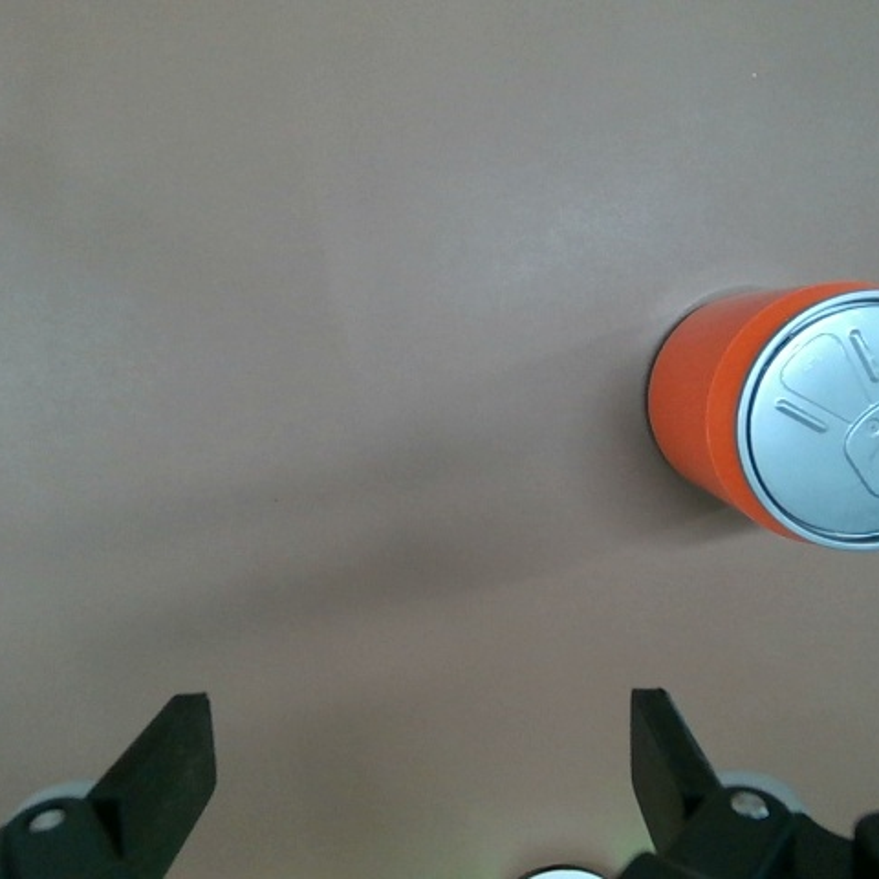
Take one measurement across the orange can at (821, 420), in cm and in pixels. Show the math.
True size ≈ 16.5 cm
Endpoints: (792, 537), (856, 281)
Size in the image = √((856 − 792)² + (537 − 281)²) = 264 px
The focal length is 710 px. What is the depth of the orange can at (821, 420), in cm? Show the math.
Depth = focal length × true size ÷ size in the image = 710 × 16.5 ÷ 264 = 44.4 cm
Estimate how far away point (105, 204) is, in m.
0.622
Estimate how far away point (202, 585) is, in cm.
67.9
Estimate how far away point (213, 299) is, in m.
0.634
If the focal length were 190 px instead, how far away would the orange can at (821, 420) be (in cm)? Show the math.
Depth = focal length × true size ÷ size in the image = 190 × 16.5 ÷ 264 = 11.9 cm
